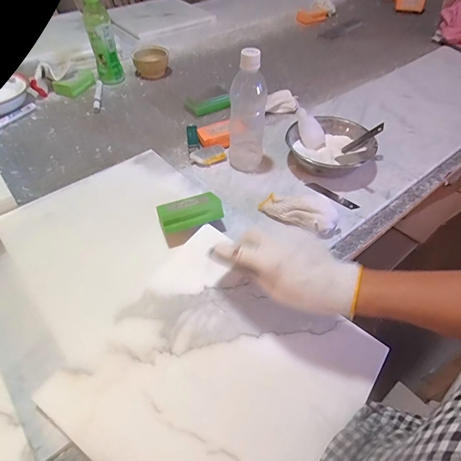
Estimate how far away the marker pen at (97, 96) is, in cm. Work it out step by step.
Edges: (99, 80), (96, 113)
Actual span across the view ≈ 8.3 cm
Span in pixels = sqrt((99 - 96)^2 + (113 - 80)^2) = 33 px
Focal length ≈ 350 px
Distance from the camera = focal length * actual span / span in pixels = 350 * 8.3 / 33 = 88.0 cm
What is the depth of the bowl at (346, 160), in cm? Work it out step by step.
Edges: (286, 144), (378, 144)
Actual span across the view ≈ 17.5 cm
Span in pixels = 378 - 286 = 92 px
Distance from the camera = focal length * actual span / span in pixels = 350 * 17.5 / 92 = 66.6 cm
